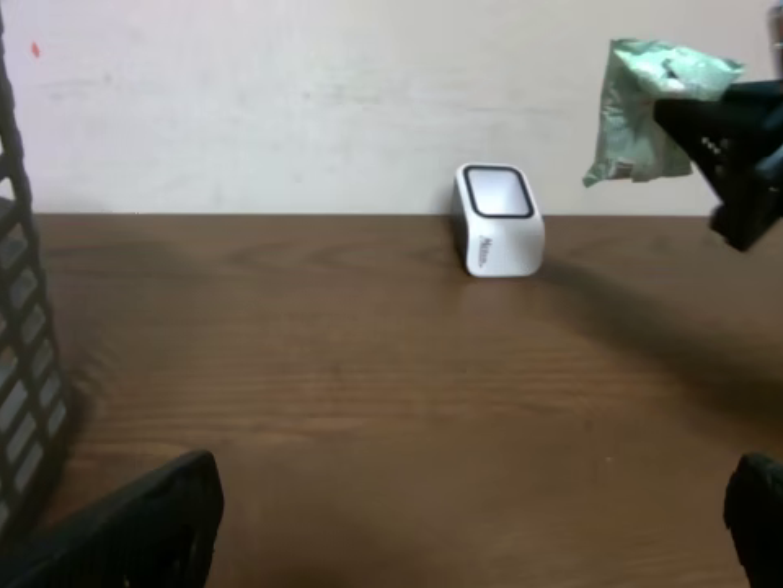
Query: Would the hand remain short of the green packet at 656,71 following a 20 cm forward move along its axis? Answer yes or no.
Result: yes
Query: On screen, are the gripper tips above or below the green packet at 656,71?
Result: The gripper tips appear below the green packet at 656,71 in the image.
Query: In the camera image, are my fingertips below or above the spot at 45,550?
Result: In the camera image, the fingertips are above the spot at 45,550.
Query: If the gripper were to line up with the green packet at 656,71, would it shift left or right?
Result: I'd say right.
